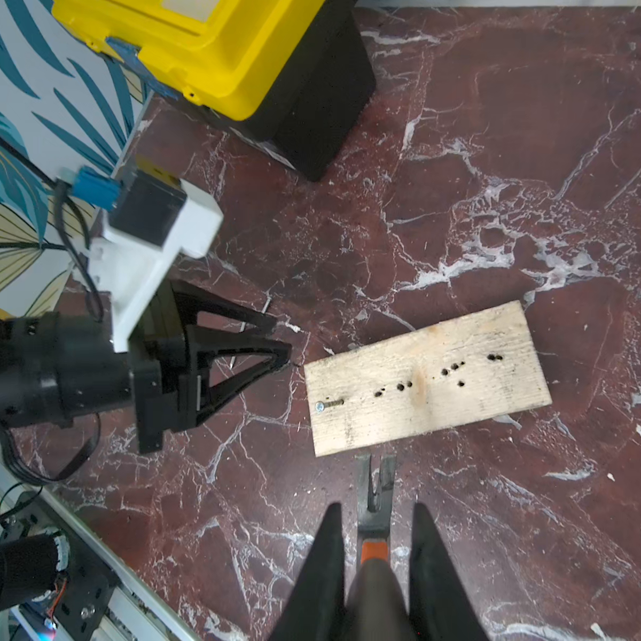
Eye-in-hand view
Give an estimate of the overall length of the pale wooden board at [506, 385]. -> 199 mm
